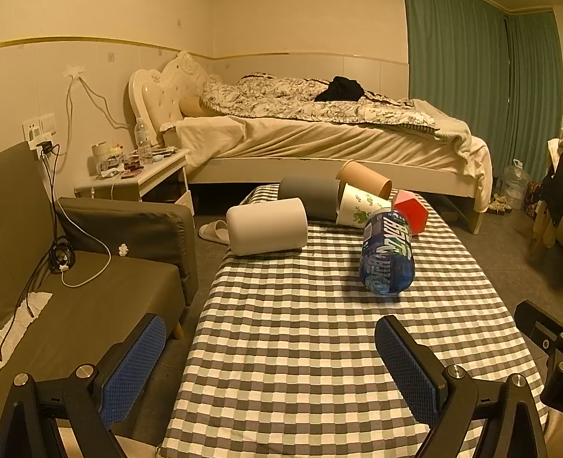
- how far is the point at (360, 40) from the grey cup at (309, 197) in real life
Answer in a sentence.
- The 3D distance between the grey cup at (309, 197) and the point at (360, 40) comes to 106.1 inches.
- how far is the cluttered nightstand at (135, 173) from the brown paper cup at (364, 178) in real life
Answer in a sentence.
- The 3D distance between the brown paper cup at (364, 178) and the cluttered nightstand at (135, 173) comes to 33.0 inches.
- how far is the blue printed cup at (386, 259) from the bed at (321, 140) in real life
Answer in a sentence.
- The 3D distance between the bed at (321, 140) and the blue printed cup at (386, 259) comes to 43.6 inches.
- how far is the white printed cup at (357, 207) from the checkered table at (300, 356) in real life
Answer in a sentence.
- The 3D distance between the checkered table at (300, 356) and the white printed cup at (357, 207) comes to 9.7 inches.
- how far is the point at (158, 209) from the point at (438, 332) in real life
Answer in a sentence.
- The 3D distance between the point at (438, 332) and the point at (158, 209) comes to 27.6 inches.
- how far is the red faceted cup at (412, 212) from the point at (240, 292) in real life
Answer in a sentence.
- The 3D distance between the point at (240, 292) and the red faceted cup at (412, 212) comes to 11.5 inches.
